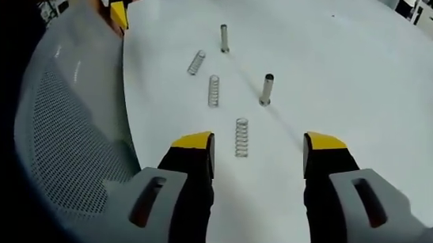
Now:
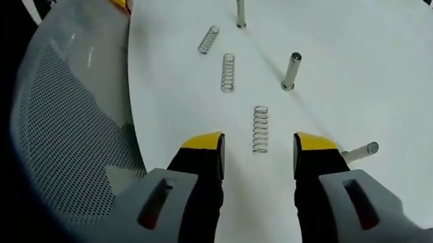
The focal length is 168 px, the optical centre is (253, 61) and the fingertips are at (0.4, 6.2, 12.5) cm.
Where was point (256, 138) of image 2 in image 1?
[238, 144]
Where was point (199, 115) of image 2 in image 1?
[189, 126]
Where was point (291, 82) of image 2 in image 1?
[267, 98]
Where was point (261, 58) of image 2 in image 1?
[242, 78]
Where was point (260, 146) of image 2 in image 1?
[241, 151]
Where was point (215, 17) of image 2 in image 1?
[202, 42]
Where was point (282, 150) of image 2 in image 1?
[260, 156]
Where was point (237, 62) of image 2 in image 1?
[221, 83]
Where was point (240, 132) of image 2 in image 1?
[224, 140]
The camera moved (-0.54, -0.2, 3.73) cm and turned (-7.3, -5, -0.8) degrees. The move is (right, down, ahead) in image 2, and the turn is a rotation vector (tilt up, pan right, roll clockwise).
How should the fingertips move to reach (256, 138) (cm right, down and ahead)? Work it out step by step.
Match in image 1: (238, 144)
Lens distortion: too large to triangulate
Estimated depth ≈ 16.6 cm
Right of the camera ≈ 0.4 cm
Down from the camera ≈ 8.2 cm
Offset = (right, down, depth) - fingertips = (0.4, 8.2, 16.6) - (0.4, 6.2, 12.5) = (0.0, 2.0, 4.1) cm
Would closing now pinch that exact spot? no
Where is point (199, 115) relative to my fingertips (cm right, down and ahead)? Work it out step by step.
Match in image 1: (189, 126)
Lens distortion: too large to triangulate
Estimated depth ≈ 18.1 cm
Right of the camera ≈ -6.3 cm
Down from the camera ≈ 6.2 cm
Offset = (right, down, depth) - fingertips = (-6.3, 6.2, 18.1) - (0.4, 6.2, 12.5) = (-6.7, 0.0, 5.6) cm
Would closing now pinch that exact spot? no
